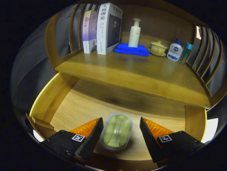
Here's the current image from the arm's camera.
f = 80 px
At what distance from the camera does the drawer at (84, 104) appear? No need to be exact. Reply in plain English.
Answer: The drawer at (84, 104) has a depth from the camera of 23 cm.
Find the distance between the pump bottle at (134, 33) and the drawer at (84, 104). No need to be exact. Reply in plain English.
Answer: The Euclidean distance from the pump bottle at (134, 33) to the drawer at (84, 104) measures 36 cm.
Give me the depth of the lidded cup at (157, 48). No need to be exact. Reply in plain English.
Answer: In camera coordinates, the lidded cup at (157, 48) has a depth of 24 cm.
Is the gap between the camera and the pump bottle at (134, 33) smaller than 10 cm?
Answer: No.
